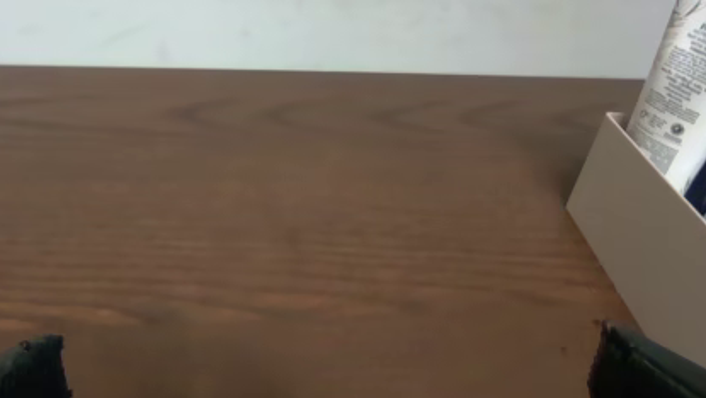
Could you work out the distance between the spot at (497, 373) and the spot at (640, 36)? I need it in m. Somewhere around 0.521 metres.
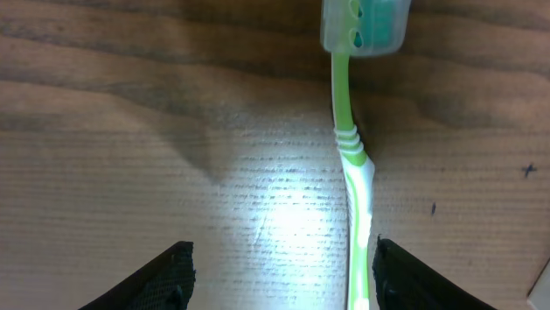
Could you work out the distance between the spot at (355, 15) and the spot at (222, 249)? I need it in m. Somewhere around 0.109 metres.
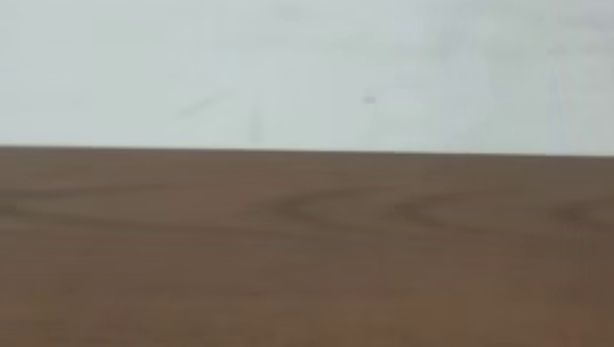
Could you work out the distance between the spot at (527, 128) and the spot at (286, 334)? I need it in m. Somewhere around 0.304 metres.
